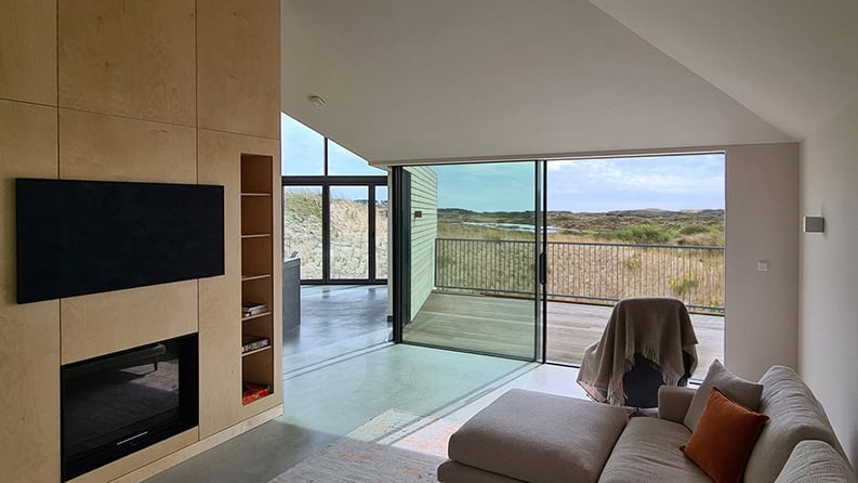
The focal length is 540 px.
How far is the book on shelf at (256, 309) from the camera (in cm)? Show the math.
Edge pixels: (241, 311), (268, 307)
True size ≈ 20.5 cm
Size in pixels = √((268 - 241)² + (311 - 307)²) = 27 px
Depth = focal length × true size / size in pixels = 540 × 20.5 / 27 = 410.0 cm
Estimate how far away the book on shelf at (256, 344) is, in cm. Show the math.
Edge pixels: (242, 344), (270, 344)
True size ≈ 21.7 cm
Size in pixels = 270 - 242 = 28 px
Depth = focal length × true size / size in pixels = 540 × 21.7 / 28 = 418.5 cm
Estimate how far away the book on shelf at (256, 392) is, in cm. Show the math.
Edge pixels: (242, 393), (271, 393)
True size ≈ 22.1 cm
Size in pixels = 271 - 242 = 29 px
Depth = focal length × true size / size in pixels = 540 × 22.1 / 29 = 411.5 cm
